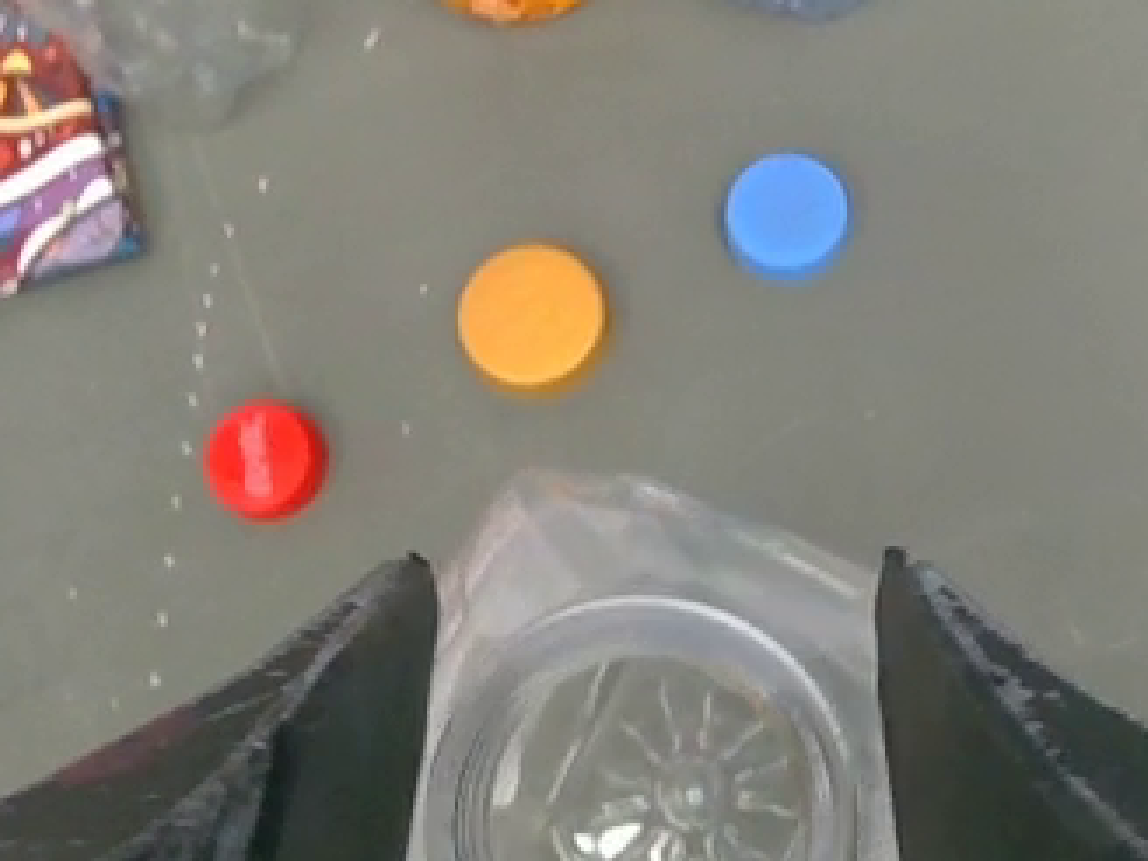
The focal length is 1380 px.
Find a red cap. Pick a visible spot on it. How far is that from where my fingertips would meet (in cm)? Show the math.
Where the fingertips would meet: at (658, 590), depth ≈ 14.9 cm
Red cap: at (264, 456), depth ≈ 34.9 cm
Ahead = object depth − fingertip depth = 34.9 − 14.9 = 20.0 cm
Right of the fingertips ≈ -10.5 cm
Down from the fingertips ≈ -0.7 cm
Straight-line distance = √(ahead² + right² + down²) = √(20.0² + (-10.5)² + (-0.7)²) = 22.6 cm
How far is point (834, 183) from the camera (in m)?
0.363
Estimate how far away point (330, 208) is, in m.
0.378
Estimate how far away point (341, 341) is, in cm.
36.8
